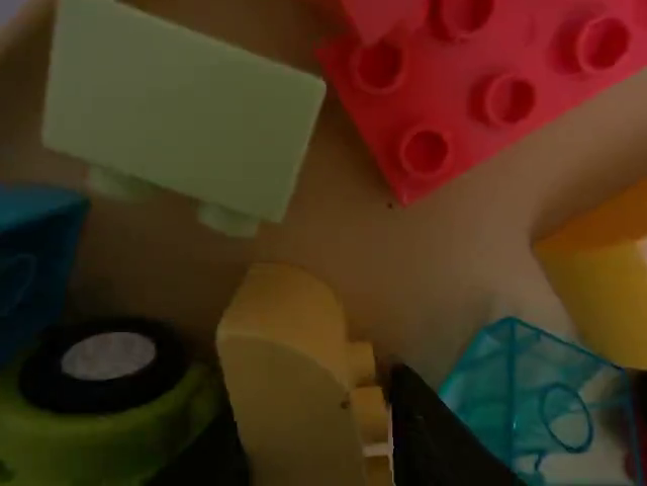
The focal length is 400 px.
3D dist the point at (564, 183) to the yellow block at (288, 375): 0.068 m.
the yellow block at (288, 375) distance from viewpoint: 0.061 m.
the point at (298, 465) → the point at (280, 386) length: 0.017 m.
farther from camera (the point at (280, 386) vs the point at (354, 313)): The point at (354, 313).
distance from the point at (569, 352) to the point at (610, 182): 0.038 m.
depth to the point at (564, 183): 0.082 m.
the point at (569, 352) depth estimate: 0.087 m.
